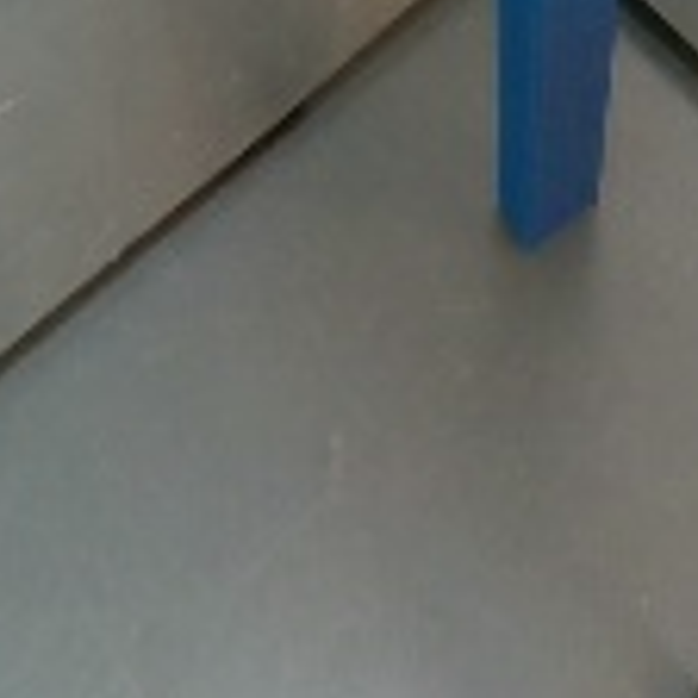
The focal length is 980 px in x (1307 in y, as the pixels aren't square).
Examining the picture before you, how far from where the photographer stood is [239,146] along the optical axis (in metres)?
0.36

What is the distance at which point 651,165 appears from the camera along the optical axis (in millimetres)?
342

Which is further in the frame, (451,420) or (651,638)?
(451,420)

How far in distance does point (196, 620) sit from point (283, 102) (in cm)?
14.0

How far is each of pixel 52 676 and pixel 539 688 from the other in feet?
0.45

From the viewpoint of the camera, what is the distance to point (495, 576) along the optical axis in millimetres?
293

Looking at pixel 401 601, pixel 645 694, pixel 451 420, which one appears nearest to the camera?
pixel 645 694

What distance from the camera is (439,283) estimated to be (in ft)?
1.10

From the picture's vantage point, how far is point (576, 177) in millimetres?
321

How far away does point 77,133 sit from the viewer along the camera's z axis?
0.34 metres

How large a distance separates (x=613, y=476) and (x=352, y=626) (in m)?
0.09

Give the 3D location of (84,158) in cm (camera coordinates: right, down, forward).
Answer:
(-8.6, -4.8, 33.7)

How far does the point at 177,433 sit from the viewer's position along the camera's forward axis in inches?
12.82

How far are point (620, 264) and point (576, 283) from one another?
0.02m

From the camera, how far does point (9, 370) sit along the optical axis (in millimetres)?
343

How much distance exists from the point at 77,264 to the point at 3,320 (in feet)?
0.08

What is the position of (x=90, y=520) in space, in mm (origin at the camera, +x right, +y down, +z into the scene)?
(-77, 38, 319)

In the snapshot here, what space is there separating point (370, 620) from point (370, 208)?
0.11 metres

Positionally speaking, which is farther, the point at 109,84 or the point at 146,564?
the point at 109,84

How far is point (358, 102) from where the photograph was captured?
0.37m

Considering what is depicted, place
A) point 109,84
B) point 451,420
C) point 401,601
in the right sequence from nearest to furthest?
point 401,601 → point 451,420 → point 109,84

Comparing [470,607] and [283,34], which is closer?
[470,607]

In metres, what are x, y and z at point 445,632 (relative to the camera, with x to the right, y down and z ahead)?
(0.029, 0.061, 0.289)
